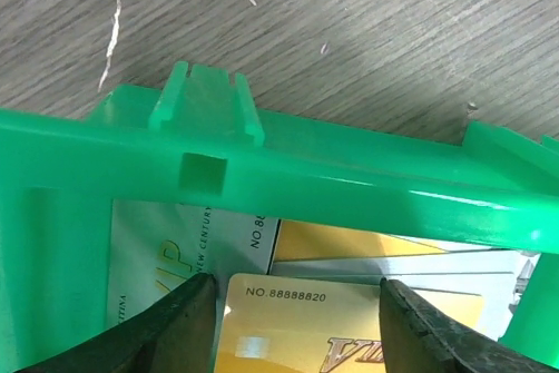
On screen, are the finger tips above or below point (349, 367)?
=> Above.
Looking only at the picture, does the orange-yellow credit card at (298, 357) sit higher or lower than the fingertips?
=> Lower.
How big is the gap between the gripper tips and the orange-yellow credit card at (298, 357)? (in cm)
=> 3.0 cm.
